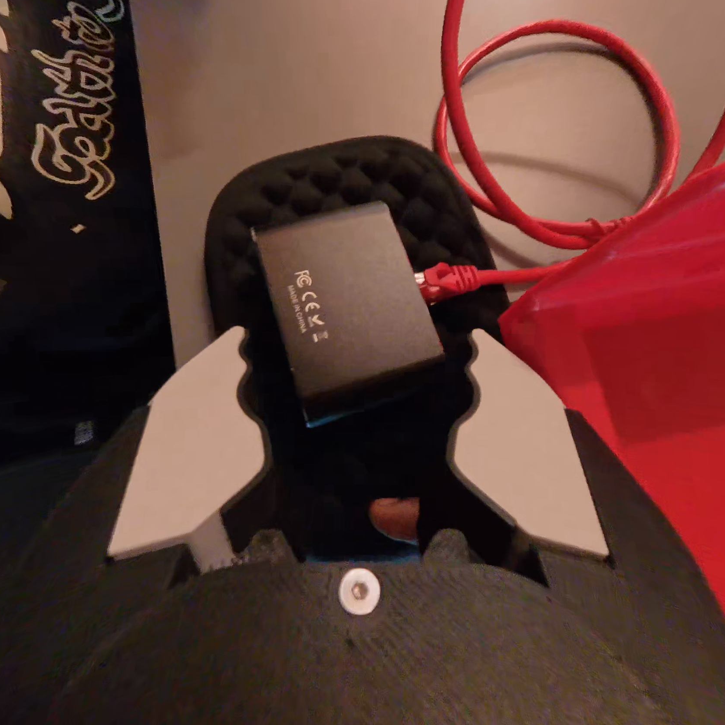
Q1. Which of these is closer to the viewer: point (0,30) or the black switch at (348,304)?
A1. The black switch at (348,304)

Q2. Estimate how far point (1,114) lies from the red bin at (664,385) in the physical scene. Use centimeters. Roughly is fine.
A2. 35cm

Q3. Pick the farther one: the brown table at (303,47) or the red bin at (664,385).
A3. The brown table

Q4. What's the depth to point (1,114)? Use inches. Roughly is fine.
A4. 7in

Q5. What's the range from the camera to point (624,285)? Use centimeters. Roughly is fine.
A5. 11cm

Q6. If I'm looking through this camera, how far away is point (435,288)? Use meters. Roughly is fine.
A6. 0.13m

